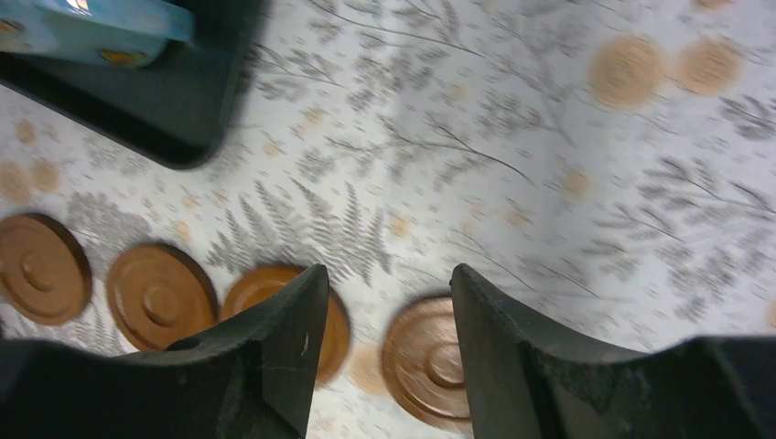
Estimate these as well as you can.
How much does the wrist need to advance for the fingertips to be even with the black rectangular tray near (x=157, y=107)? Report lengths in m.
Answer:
That'd be 0.178 m.
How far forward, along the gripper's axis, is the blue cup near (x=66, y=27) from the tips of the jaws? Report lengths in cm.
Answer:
About 13.7 cm, forward only.
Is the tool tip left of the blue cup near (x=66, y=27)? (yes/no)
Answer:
no
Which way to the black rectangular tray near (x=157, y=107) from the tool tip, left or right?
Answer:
Left, judging by the image.
